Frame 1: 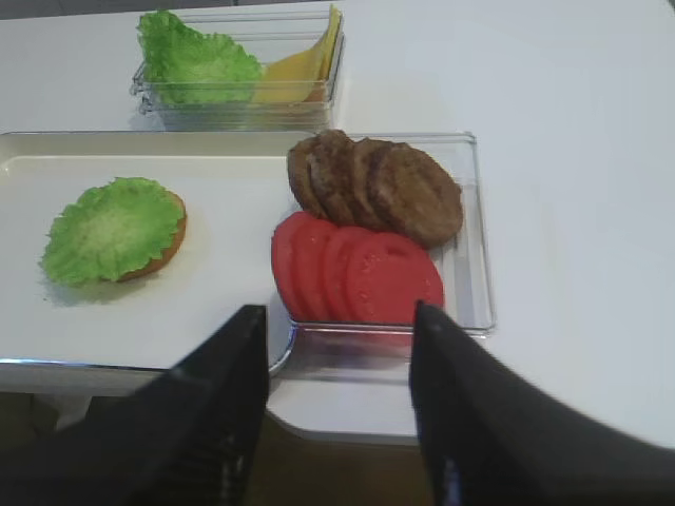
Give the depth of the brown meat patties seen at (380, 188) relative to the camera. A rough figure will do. 0.39m.
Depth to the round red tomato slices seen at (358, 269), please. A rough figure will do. 0.36m.
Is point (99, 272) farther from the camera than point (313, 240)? Yes.
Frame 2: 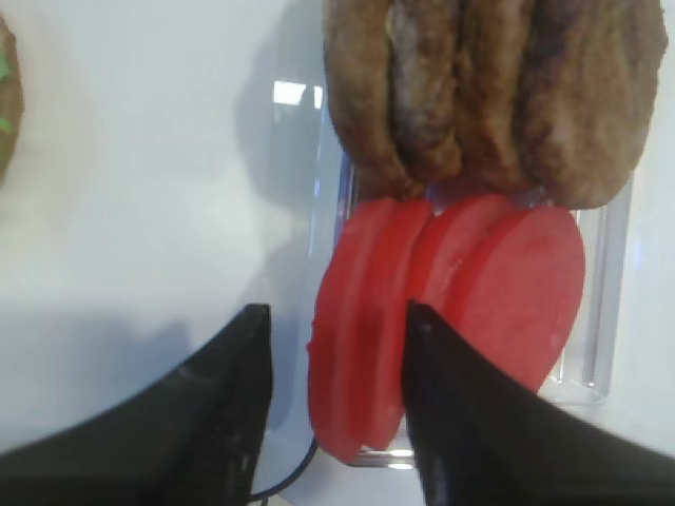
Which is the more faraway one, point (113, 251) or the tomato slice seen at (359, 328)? Point (113, 251).
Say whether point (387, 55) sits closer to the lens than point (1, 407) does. Yes.
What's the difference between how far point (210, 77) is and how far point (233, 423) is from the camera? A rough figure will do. 0.11m.
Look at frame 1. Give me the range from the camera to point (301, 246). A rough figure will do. 0.35m.
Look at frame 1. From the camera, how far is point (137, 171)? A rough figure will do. 0.52m.
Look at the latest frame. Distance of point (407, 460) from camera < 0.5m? Yes.
